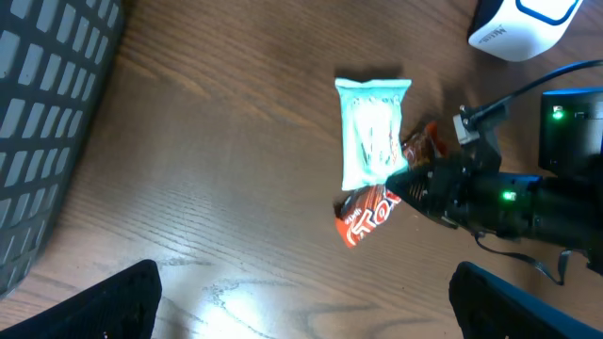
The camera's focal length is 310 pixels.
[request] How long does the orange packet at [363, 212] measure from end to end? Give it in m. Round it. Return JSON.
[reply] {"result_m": 0.08}
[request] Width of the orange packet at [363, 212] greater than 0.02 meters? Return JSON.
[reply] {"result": true}
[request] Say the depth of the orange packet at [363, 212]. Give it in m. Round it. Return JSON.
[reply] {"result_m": 0.37}
